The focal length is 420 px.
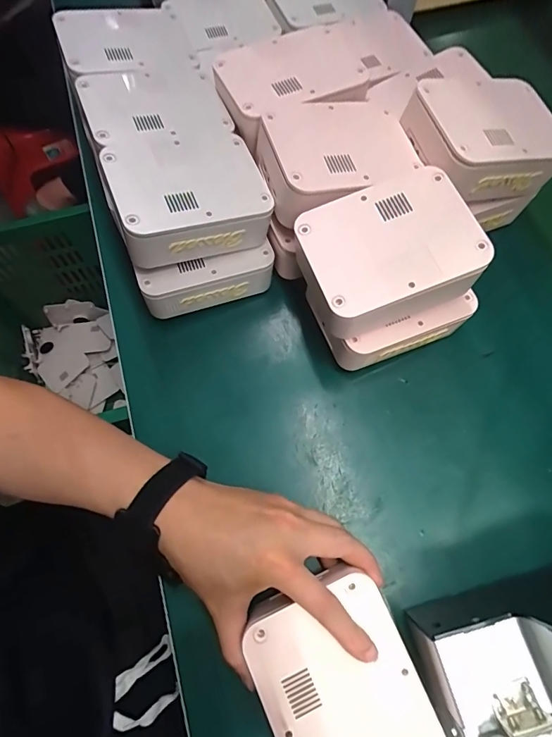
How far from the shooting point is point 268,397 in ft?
1.317

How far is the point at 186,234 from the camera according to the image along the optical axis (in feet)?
1.108

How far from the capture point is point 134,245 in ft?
1.096

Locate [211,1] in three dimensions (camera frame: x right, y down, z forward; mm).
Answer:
(-76, -432, 493)

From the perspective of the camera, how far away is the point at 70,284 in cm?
104.1

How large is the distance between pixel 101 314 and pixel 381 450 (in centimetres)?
99.2

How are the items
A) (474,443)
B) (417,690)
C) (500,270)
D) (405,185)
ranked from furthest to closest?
(500,270) → (474,443) → (405,185) → (417,690)

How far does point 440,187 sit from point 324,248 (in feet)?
0.336

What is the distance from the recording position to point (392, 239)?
31.7 centimetres

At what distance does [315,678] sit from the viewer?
271 millimetres

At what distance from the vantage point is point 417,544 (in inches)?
13.52

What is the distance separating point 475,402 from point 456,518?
0.104m

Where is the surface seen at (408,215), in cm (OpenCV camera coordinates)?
(10.1, -11.7, 32.0)

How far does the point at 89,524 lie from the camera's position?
393 millimetres

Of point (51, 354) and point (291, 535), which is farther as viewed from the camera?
point (51, 354)

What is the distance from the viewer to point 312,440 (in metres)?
0.378

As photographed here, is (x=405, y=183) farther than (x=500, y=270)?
No

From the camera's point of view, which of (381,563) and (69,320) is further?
(69,320)

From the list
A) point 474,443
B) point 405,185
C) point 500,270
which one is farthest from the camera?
point 500,270

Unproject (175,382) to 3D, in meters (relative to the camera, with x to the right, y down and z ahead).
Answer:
(-0.104, 0.015, 0.435)

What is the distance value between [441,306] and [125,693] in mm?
429

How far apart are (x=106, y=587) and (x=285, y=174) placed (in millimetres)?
407

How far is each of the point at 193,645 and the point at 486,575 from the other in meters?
0.234
